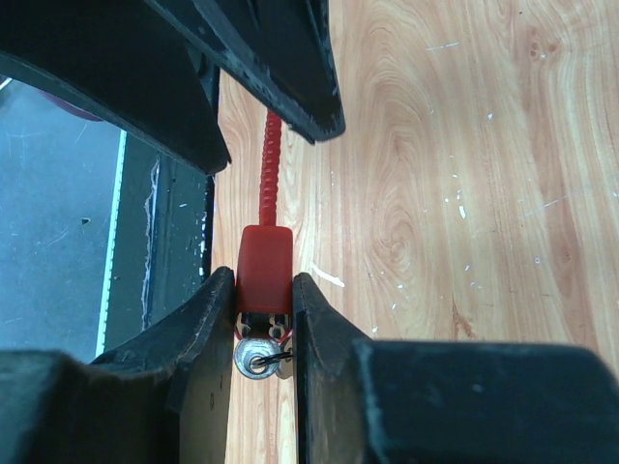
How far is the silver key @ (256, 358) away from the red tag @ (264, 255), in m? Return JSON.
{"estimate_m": 0.031}

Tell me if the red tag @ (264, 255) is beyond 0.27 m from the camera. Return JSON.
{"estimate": false}

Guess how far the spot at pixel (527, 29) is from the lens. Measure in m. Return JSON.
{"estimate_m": 0.299}

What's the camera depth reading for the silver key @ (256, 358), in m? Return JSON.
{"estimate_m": 0.123}

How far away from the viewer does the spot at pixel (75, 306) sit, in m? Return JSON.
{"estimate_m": 0.429}

